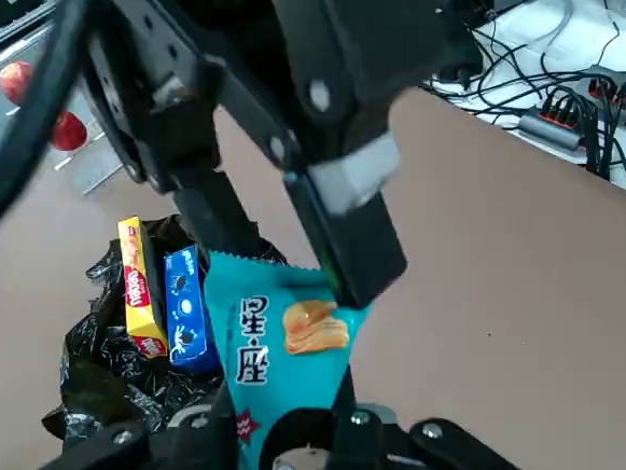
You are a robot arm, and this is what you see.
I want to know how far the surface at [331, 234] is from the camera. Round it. 12 cm
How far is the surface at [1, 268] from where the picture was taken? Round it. 80 cm
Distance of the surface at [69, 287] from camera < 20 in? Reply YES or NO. NO
